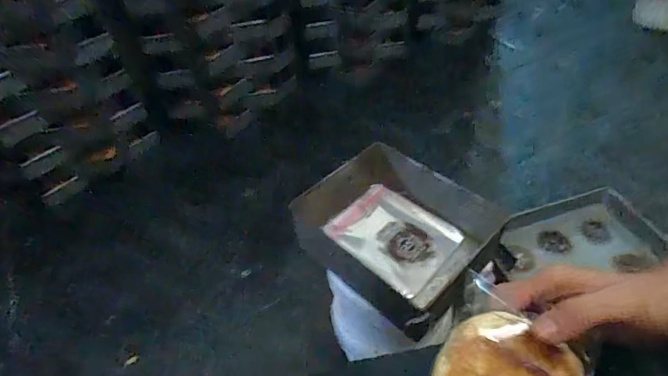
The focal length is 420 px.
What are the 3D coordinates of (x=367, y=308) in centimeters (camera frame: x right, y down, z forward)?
(5.0, 18.0, 62.0)

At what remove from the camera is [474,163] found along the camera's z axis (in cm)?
59.5

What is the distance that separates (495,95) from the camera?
0.495 meters

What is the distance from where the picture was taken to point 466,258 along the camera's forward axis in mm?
652

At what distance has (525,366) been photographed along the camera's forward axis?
293 millimetres

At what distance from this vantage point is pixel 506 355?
29.8 cm

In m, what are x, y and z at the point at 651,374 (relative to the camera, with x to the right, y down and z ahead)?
(0.258, 0.151, 0.340)

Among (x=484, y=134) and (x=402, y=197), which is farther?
(x=402, y=197)

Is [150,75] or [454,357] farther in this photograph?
[150,75]

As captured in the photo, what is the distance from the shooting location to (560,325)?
28.3 cm

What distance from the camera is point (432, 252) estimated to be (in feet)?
2.192

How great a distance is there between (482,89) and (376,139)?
0.697 ft

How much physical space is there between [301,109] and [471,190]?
283 mm

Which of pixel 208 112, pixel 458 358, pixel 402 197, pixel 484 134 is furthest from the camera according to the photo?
pixel 402 197

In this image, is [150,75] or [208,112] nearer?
[150,75]

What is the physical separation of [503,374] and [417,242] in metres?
0.392

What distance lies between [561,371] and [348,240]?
1.394 feet

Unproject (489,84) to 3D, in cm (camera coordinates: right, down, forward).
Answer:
(17.9, -11.9, 48.0)

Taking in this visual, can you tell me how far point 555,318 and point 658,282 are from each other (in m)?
0.084

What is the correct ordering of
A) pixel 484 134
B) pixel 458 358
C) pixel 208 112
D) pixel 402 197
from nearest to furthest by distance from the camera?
1. pixel 458 358
2. pixel 484 134
3. pixel 208 112
4. pixel 402 197

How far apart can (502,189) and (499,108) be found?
0.144m

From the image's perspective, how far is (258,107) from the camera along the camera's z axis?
617 millimetres

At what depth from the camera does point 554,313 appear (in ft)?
0.940
